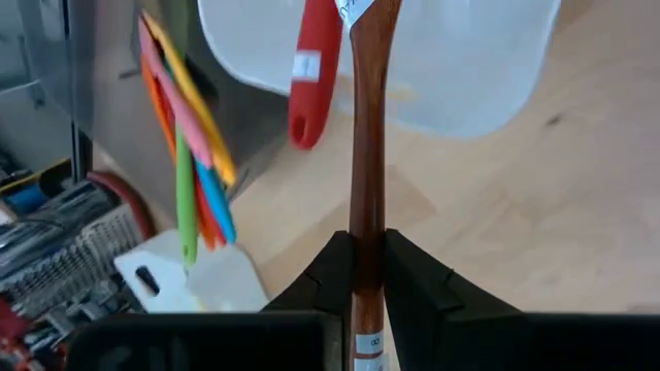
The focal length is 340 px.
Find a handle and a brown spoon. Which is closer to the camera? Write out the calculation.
Handle: at (320, 39), depth: about 12.3 cm
Brown spoon: at (372, 30), depth: about 9.3 cm
Comparison: 9.3 < 12.3
Closer: brown spoon
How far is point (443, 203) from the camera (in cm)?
23.6
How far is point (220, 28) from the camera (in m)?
0.15
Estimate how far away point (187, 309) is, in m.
0.52
